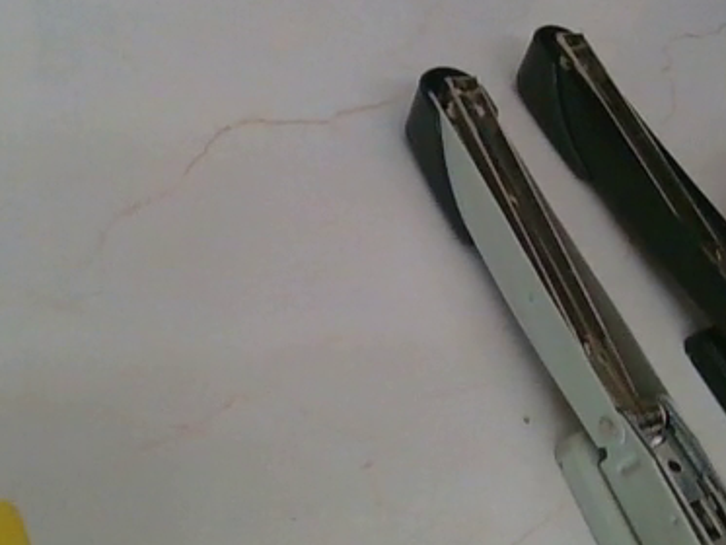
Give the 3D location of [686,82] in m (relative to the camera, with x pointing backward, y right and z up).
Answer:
(-0.361, 0.157, 0.092)

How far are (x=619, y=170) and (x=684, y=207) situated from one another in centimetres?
2.9

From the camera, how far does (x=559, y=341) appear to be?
0.750 ft

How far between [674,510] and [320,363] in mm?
106

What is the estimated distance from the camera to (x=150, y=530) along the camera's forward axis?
0.630 ft

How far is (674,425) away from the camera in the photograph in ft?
0.706

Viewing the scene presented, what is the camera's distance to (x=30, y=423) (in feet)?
0.654

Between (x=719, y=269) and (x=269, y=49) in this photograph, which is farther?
(x=269, y=49)

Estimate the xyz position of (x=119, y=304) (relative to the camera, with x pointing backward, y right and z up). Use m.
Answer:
(-0.224, -0.070, -0.009)

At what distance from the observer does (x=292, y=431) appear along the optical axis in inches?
8.48

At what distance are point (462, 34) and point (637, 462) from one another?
0.676ft

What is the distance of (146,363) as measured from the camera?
21.6 cm

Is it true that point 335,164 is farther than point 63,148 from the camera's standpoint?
Yes

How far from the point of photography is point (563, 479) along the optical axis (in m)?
0.227

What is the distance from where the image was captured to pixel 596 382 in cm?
21.7

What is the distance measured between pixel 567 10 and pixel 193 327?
0.832 ft

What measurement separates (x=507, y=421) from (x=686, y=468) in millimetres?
52

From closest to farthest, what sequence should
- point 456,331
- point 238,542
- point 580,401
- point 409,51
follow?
point 238,542
point 580,401
point 456,331
point 409,51

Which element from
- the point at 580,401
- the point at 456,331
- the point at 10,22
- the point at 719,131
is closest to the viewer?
the point at 580,401

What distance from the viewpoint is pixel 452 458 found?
0.730ft

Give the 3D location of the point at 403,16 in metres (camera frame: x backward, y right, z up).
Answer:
(-0.333, 0.018, 0.113)

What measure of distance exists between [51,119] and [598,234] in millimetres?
198

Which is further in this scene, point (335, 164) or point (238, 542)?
point (335, 164)
